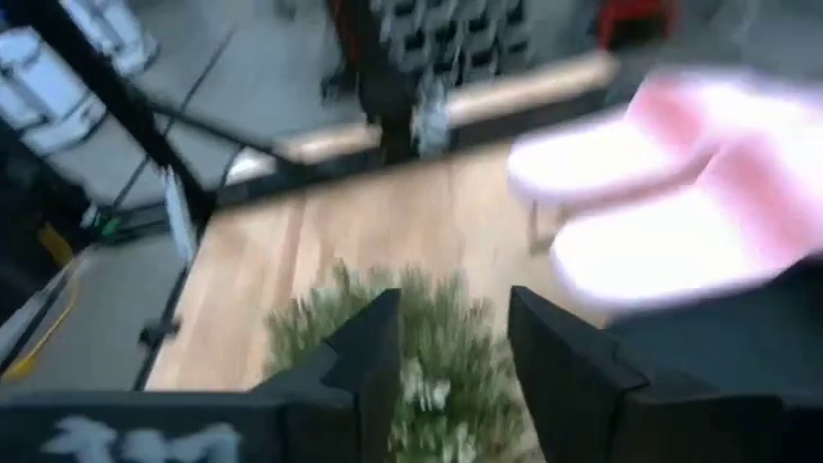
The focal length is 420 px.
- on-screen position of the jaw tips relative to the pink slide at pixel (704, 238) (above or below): below
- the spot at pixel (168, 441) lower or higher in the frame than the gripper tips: lower
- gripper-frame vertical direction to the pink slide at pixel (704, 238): down
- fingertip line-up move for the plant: 1.4cm to the right, 11.4cm down
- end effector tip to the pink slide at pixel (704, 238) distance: 21.7cm
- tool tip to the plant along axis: 8.3cm
